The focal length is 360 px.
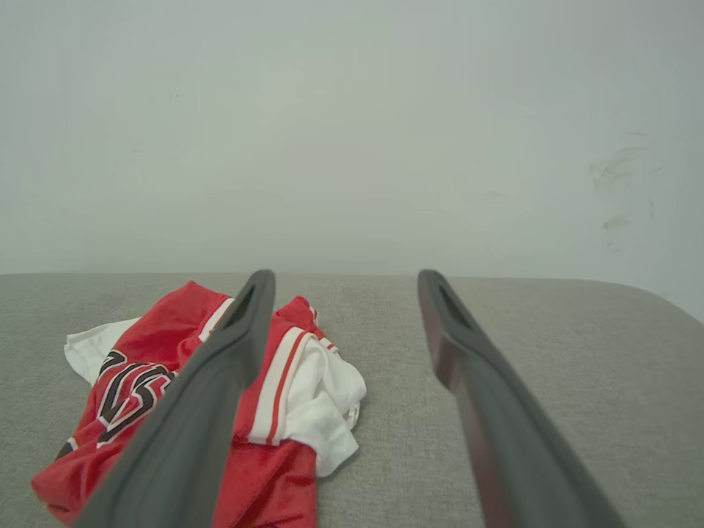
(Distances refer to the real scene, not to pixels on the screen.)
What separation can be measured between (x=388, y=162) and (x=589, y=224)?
371 millimetres

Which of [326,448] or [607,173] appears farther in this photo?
[607,173]

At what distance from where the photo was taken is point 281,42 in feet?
1.83

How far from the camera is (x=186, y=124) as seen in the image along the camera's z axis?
623 mm

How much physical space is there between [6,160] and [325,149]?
0.67 meters

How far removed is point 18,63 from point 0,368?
619 millimetres

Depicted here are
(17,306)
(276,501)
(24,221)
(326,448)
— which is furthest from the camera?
(24,221)

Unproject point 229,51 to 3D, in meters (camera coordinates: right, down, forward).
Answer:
(-0.202, -0.350, 0.569)

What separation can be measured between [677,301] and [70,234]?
1241mm

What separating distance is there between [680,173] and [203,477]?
2.593ft

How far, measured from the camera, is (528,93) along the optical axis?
1.815 feet

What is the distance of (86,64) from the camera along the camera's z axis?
596 millimetres

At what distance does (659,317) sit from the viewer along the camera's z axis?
400mm

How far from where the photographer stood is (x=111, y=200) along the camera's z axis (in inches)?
27.46

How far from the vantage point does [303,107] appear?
0.59 metres

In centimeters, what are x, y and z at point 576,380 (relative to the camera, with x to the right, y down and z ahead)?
(18.9, 9.8, 30.2)

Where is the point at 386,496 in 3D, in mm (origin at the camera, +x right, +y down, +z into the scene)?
(21, 141, 215)

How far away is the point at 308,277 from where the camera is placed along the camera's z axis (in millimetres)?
503

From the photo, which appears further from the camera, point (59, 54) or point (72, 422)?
point (59, 54)

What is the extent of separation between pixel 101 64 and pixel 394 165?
546 millimetres

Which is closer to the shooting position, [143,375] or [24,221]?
[143,375]

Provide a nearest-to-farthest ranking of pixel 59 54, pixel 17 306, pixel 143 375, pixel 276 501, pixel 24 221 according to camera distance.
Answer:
pixel 276 501
pixel 143 375
pixel 17 306
pixel 59 54
pixel 24 221

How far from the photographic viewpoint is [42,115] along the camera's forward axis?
2.097ft
